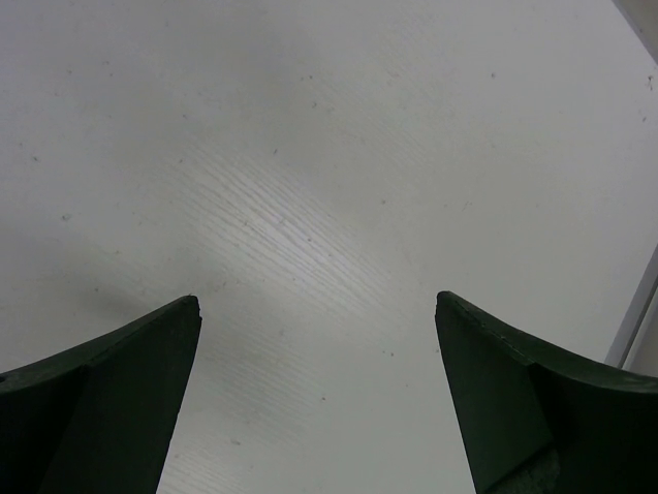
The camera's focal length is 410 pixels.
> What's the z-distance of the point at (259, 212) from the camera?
26.9 cm.
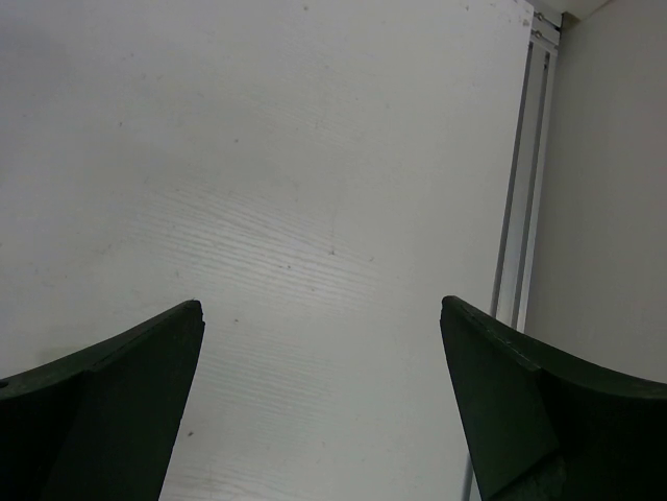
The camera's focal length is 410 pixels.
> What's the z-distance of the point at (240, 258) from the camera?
32.8 cm.
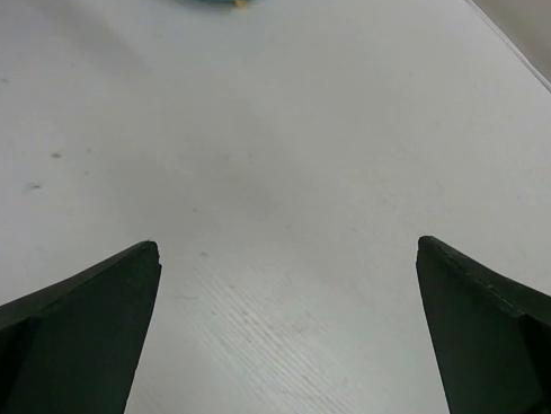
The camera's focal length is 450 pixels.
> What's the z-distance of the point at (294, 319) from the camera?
34.3 cm.
